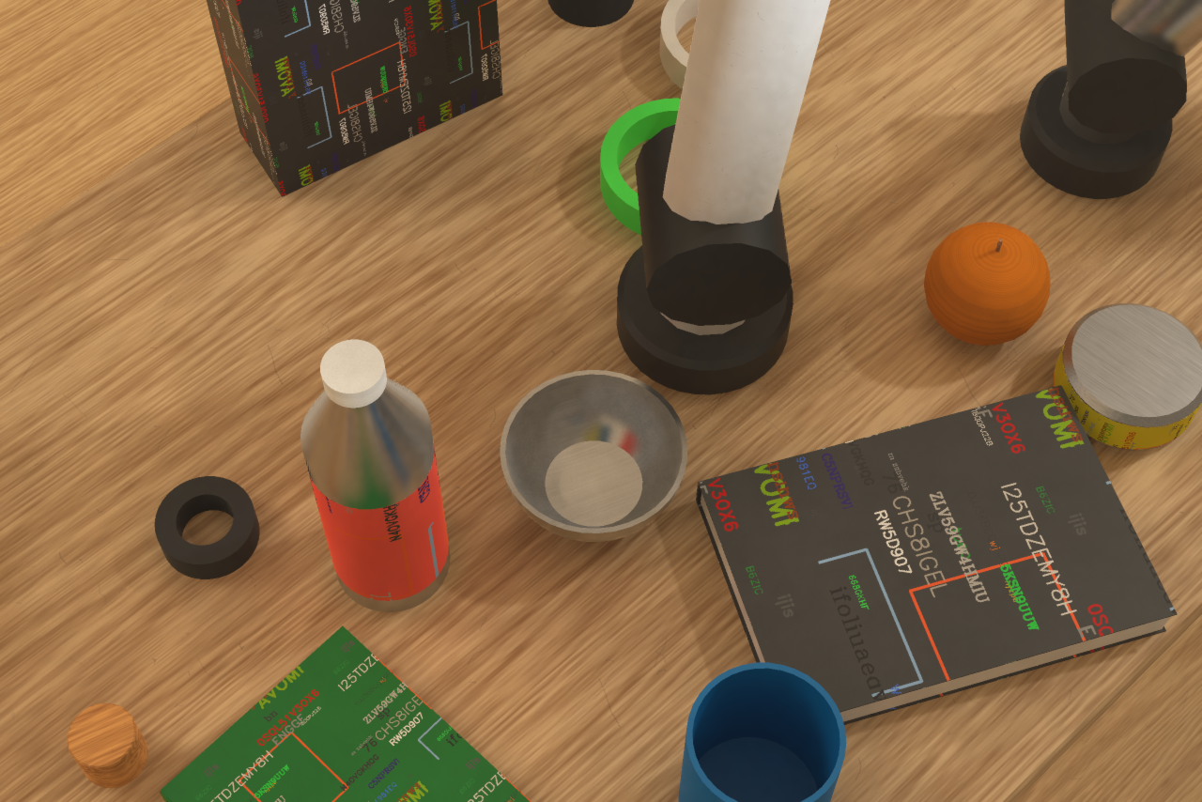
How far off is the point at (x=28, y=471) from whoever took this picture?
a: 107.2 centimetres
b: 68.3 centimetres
a

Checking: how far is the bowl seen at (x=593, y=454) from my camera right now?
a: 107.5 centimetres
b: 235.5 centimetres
a

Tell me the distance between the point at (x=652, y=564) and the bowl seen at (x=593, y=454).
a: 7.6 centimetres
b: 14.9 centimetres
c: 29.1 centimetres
a

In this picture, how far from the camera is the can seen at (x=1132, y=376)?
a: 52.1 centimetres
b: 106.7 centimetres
b

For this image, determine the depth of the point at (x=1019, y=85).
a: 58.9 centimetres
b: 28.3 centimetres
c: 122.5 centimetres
c

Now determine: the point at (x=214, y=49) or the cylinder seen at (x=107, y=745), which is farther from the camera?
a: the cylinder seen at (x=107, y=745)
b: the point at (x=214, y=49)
b

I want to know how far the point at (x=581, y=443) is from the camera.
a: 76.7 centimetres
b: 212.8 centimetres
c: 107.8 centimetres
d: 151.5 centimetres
c

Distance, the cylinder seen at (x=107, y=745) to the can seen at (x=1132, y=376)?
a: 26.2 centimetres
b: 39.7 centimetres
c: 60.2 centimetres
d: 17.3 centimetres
c

